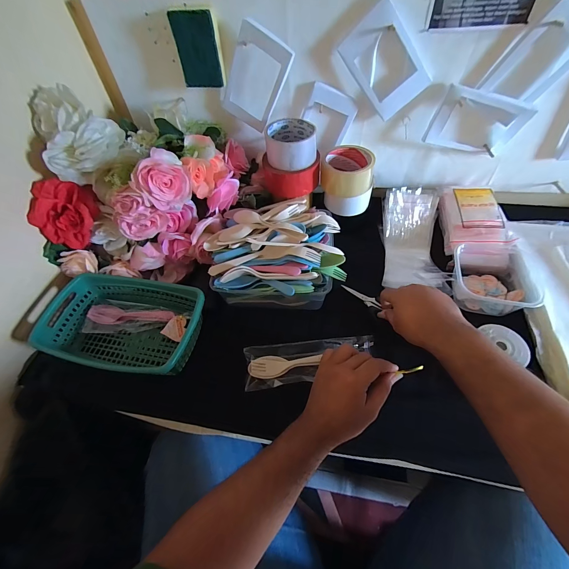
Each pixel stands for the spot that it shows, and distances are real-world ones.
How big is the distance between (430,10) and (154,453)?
2.599 ft

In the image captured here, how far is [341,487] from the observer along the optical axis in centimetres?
77.7

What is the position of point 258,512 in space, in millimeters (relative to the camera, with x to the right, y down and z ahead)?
(-28, 245, 308)

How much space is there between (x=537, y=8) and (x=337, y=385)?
57.7 centimetres

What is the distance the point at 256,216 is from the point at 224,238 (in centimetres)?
6.6

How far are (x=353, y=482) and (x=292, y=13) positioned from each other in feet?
3.377

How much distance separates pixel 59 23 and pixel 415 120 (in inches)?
25.10

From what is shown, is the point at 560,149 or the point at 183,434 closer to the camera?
the point at 183,434

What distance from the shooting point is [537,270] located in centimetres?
46.0

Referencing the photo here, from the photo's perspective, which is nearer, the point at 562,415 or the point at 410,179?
the point at 562,415

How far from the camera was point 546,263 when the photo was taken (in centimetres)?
47.5

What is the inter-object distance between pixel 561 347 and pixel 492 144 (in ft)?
1.181

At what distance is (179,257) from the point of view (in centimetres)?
52.9

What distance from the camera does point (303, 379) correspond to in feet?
1.411

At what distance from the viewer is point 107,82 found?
1.907ft

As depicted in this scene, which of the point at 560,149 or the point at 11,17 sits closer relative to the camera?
the point at 11,17

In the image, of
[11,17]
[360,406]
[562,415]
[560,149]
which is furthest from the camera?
[560,149]

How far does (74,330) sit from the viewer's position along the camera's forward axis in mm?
488

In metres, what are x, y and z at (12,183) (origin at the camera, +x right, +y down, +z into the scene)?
(-0.456, -0.169, 0.479)

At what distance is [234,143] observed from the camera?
0.557m

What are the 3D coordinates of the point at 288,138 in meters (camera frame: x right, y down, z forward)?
(0.007, -0.271, 0.533)

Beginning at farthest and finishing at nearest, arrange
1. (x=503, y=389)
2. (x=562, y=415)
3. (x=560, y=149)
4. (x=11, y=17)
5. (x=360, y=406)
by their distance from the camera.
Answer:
1. (x=560, y=149)
2. (x=11, y=17)
3. (x=360, y=406)
4. (x=503, y=389)
5. (x=562, y=415)

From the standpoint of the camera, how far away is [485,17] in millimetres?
407
